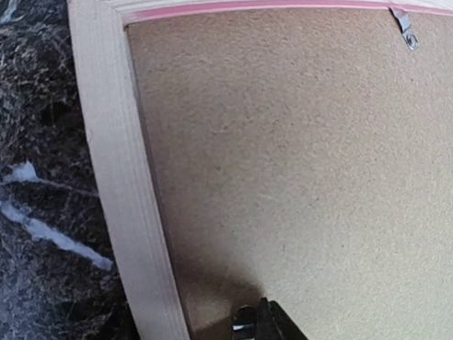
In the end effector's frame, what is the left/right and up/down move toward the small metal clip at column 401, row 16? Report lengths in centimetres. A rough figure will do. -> 9 to the right, 10 up
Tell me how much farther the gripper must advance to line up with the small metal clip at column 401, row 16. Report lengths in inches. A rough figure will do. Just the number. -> 2
